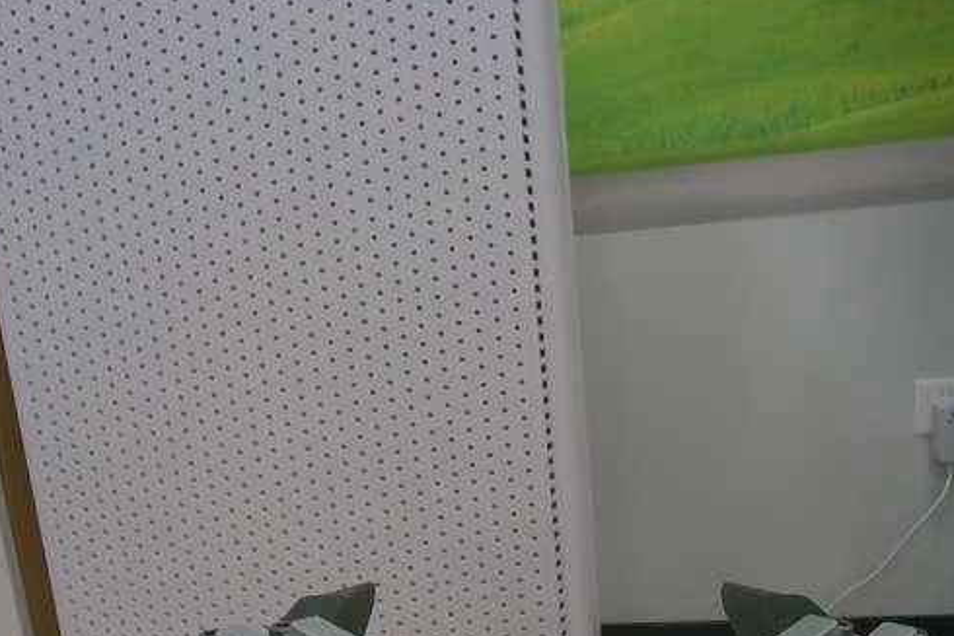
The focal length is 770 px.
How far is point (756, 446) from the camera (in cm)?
117.8
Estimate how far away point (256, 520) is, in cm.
73.3
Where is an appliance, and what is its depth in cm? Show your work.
Pixel: (254, 374)
Opposite edges: (16, 403), (581, 359)
Apparent size = sqrt((581 - 16)**2 + (403 - 359)**2) = 567 px
Real size ~ 54.9 cm
Distance from the camera = focal length * real size / apparent size = 770 * 54.9 / 567 = 74.6 cm
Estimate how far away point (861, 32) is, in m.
1.043
